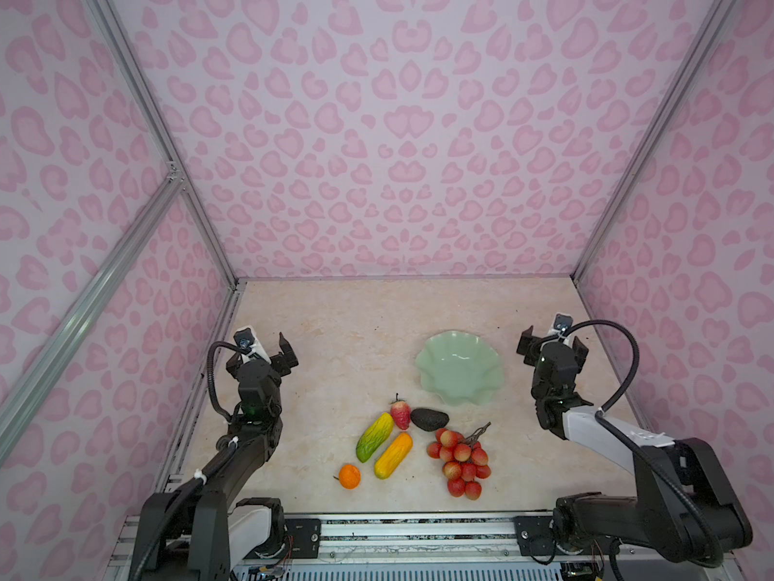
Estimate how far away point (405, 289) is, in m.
1.216
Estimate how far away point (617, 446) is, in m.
0.527
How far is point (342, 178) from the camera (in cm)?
99.7
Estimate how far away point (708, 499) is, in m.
0.443
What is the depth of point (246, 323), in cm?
113.4
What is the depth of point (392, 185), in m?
1.016
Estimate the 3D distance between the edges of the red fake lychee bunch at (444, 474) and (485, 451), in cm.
10.6
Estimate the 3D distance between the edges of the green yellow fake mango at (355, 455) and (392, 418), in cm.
12.0
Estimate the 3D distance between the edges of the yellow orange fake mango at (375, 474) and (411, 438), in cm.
11.3
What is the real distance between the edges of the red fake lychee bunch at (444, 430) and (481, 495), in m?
0.157
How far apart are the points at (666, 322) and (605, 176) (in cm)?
41.9
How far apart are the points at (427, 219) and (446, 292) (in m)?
0.247
